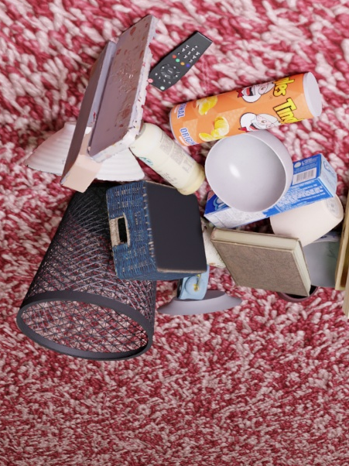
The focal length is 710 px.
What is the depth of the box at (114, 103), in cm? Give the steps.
Edge pixels: (131, 26), (85, 189)
Real size: about 21.7 cm
Size in pixels = sqrt((131 - 85)^2 + (189 - 26)^2) = 169 px
Distance from the camera = focal length * real size / size in pixels = 710 * 21.7 / 169 = 91.2 cm
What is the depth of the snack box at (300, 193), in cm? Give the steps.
Edge pixels: (204, 214), (335, 173)
Real size: about 22.6 cm
Size in pixels = sqrt((335 - 204)^2 + (214 - 173)^2) = 137 px
Distance from the camera = focal length * real size / size in pixels = 710 * 22.6 / 137 = 117.1 cm
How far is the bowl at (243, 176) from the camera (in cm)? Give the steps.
Edge pixels: (204, 169), (293, 169)
Real size: about 13.6 cm
Size in pixels = 293 - 204 = 89 px
Distance from the camera = focal length * real size / size in pixels = 710 * 13.6 / 89 = 108.5 cm
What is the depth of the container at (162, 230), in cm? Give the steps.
Edge pixels: (109, 230), (202, 230)
Real size: about 14.9 cm
Size in pixels = 202 - 109 = 93 px
Distance from the camera = focal length * real size / size in pixels = 710 * 14.9 / 93 = 113.8 cm
